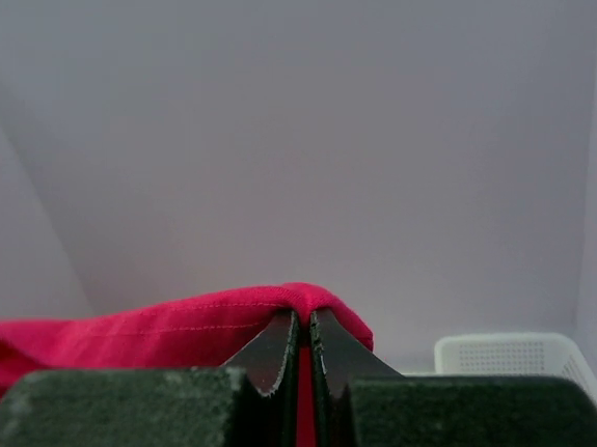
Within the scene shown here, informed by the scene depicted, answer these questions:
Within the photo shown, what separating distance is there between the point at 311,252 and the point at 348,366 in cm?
79.5

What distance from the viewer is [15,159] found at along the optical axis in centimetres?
96.1

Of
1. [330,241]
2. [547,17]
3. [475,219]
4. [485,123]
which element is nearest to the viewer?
[547,17]

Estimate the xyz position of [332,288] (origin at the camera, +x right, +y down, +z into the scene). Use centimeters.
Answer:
(7.6, 14.5, 90.0)

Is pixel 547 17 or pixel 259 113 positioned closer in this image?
pixel 547 17

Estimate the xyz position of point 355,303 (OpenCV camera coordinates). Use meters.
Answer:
(0.127, 0.178, 0.901)

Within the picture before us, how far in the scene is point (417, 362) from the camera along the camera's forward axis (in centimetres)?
92.6

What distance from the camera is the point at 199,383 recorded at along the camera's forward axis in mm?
33

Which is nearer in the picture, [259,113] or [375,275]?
[259,113]

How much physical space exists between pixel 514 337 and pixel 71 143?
3.371 ft

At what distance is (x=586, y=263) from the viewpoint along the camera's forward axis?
2.360 ft

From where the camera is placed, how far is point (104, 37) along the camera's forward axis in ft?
2.574

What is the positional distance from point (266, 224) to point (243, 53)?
33.5cm

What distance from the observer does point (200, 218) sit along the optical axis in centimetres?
90.8

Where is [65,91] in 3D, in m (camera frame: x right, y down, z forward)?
(-0.478, -0.271, 0.855)

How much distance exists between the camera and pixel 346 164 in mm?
771

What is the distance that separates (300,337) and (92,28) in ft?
2.884

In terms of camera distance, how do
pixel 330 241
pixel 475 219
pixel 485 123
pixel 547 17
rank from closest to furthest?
pixel 547 17 < pixel 485 123 < pixel 475 219 < pixel 330 241

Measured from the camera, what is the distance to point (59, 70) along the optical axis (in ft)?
2.747

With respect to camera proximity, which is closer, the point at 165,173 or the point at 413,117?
the point at 413,117

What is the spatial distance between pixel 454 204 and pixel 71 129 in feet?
2.651

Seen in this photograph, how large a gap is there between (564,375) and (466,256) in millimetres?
302

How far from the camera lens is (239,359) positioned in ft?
0.274
